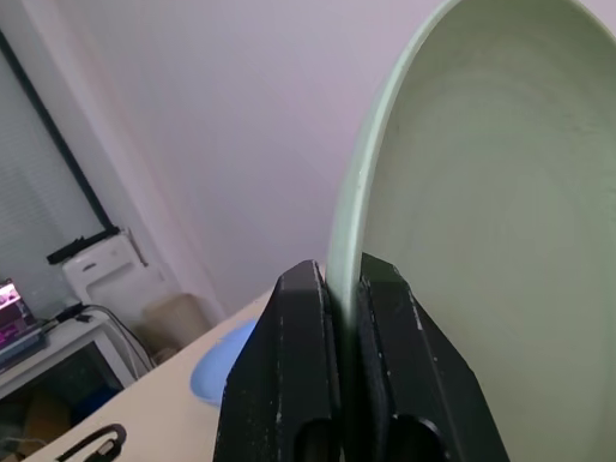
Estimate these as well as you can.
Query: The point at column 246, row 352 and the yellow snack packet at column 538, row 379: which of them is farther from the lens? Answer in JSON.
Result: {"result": null}
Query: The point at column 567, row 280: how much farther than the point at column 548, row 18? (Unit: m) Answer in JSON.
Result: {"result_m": 0.028}
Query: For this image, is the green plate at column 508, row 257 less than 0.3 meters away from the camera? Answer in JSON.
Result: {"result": true}
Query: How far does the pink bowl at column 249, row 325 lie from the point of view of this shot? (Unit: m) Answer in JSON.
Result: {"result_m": null}
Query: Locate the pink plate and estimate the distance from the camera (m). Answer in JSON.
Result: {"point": null, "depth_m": null}
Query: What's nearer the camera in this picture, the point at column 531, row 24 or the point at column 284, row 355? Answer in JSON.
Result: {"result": "point at column 284, row 355"}
